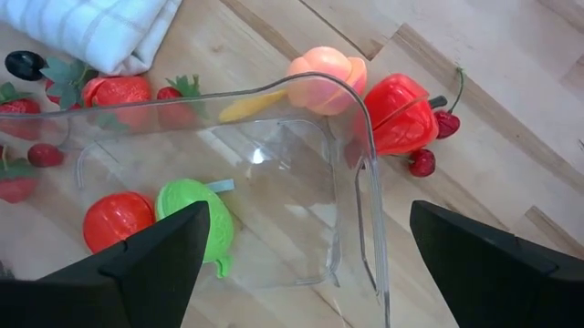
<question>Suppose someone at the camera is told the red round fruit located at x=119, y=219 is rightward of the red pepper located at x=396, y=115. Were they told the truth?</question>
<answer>no</answer>
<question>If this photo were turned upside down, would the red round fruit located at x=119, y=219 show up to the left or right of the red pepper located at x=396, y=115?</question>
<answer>right</answer>
